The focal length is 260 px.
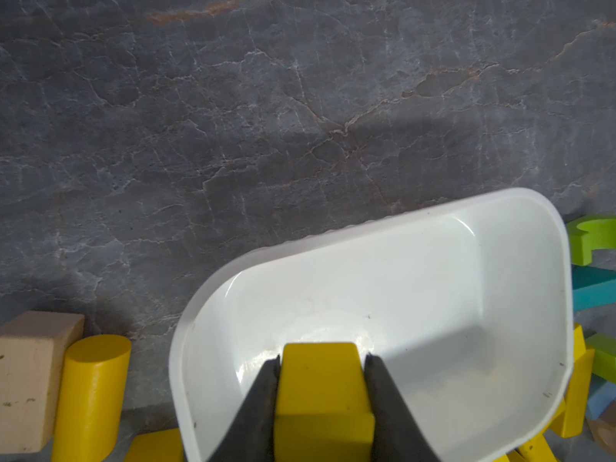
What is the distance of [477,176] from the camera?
0.731 ft

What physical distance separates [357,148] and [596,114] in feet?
0.867

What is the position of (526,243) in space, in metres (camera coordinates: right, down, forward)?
(0.157, 0.008, 0.182)

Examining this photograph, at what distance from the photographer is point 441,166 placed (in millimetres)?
213

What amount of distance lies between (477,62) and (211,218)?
0.244m

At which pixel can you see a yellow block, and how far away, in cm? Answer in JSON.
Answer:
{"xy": [323, 404], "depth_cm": 7.2}

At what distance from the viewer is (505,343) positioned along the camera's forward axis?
0.211 meters

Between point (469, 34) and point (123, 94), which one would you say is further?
point (469, 34)

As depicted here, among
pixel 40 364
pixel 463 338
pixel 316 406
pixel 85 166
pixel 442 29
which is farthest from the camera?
pixel 463 338

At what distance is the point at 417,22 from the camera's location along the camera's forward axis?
19.5 cm

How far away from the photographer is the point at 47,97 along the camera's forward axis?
0.150 m

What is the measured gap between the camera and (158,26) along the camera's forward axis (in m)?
0.158

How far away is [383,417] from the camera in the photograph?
0.068 m

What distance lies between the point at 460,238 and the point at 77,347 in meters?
0.274

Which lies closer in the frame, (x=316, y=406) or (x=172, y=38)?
(x=316, y=406)

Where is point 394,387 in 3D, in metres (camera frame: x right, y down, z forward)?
(0.026, 0.043, 0.077)

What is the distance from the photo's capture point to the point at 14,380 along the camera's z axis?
0.136 metres

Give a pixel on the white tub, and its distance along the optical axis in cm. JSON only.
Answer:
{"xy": [523, 223], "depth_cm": 17.5}

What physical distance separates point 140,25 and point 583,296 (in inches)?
16.45
